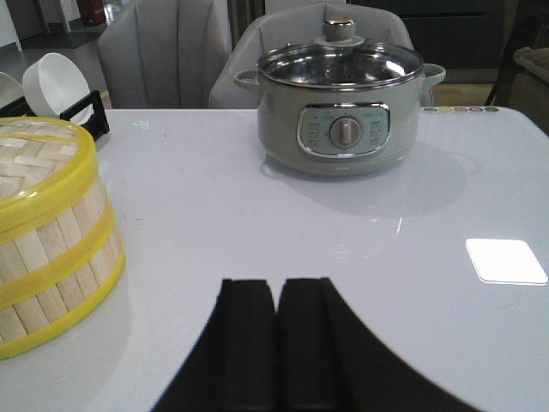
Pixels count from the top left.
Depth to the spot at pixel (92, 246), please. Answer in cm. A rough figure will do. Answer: 40 centimeters
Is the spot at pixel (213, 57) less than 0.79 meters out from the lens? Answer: no
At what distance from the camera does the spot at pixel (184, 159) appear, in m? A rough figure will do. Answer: 0.69 meters
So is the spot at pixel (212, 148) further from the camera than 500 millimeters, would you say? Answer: yes
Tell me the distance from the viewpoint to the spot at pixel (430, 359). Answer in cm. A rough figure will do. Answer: 35 centimeters
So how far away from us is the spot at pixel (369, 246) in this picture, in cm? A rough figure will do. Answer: 48 centimeters
